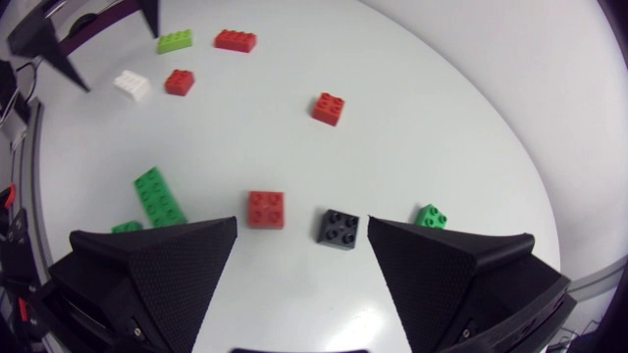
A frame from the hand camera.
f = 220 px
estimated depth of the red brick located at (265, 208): 7.5 inches
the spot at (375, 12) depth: 20.1 inches
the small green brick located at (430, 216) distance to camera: 8.5 inches
